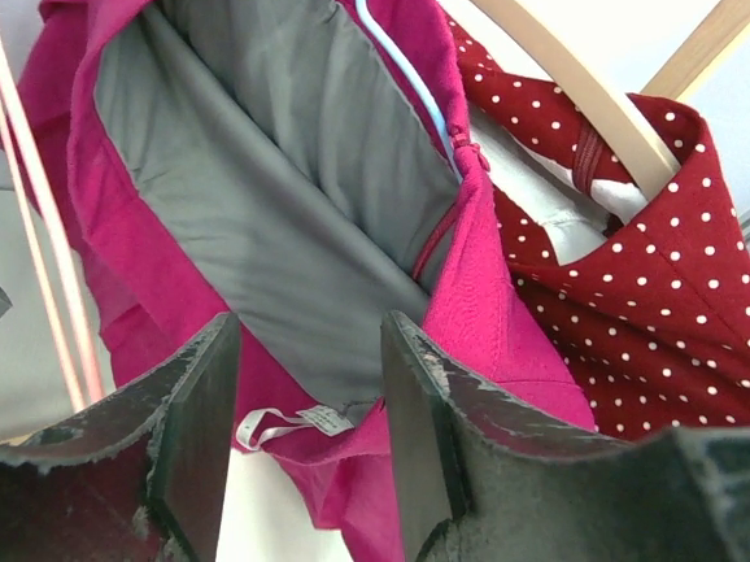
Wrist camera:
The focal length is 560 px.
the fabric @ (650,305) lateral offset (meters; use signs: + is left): -0.136
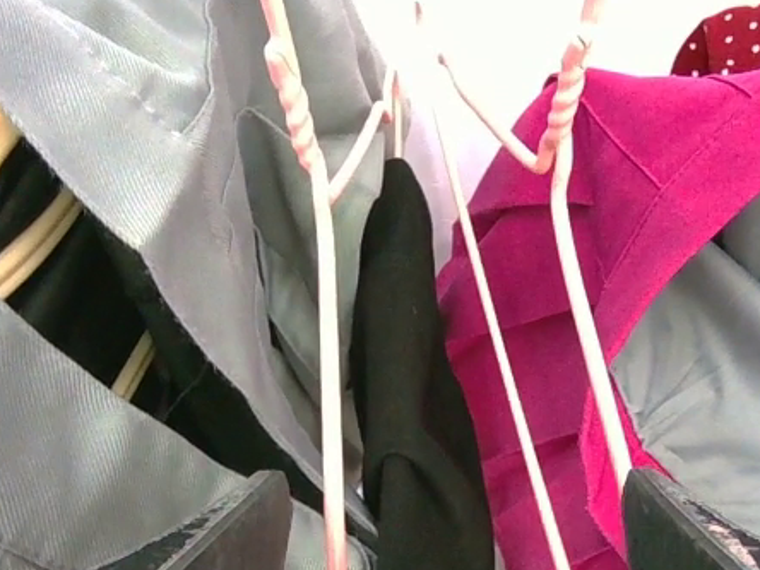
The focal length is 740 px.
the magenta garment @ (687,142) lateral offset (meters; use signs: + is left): -0.082
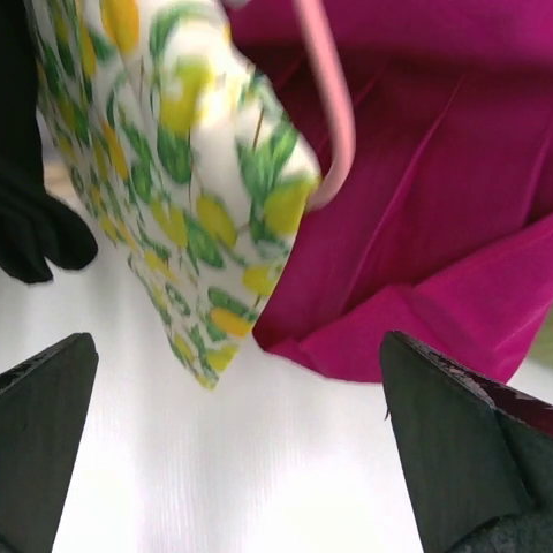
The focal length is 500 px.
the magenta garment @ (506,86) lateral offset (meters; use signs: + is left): -0.102
